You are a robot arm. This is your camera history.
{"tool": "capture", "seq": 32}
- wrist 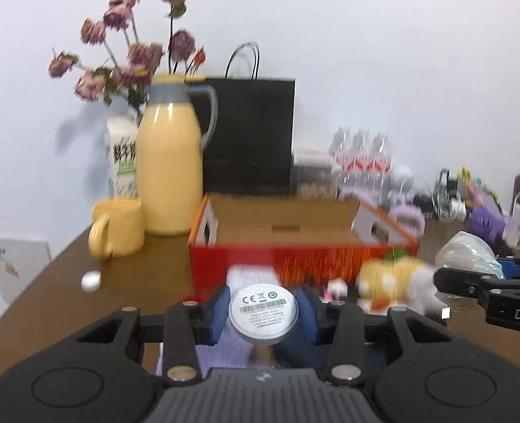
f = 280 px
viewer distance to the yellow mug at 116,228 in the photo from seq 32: 42.7 cm
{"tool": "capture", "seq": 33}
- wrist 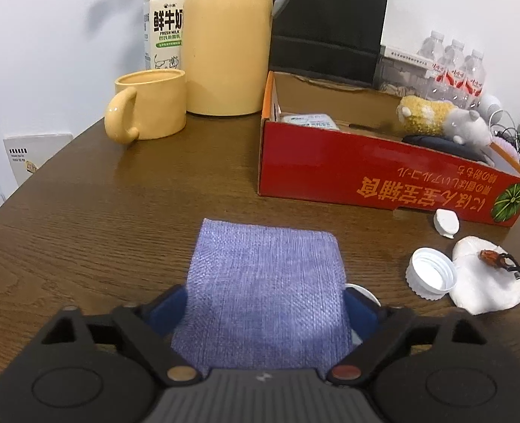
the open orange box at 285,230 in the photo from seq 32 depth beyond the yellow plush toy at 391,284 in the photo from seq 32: 26.3 cm
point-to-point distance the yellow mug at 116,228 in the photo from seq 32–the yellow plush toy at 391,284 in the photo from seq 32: 42.4 cm
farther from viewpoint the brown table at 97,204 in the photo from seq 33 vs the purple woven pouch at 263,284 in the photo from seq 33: The brown table
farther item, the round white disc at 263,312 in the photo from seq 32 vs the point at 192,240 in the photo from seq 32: The point at 192,240 in the photo from seq 32
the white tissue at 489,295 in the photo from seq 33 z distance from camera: 15.5 cm
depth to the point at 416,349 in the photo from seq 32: 6.2 cm
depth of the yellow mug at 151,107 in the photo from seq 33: 30.6 cm
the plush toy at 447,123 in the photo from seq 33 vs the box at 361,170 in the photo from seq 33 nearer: The box
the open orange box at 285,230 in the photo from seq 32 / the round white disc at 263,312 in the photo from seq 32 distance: 44.8 cm
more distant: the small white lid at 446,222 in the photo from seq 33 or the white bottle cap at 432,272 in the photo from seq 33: The small white lid
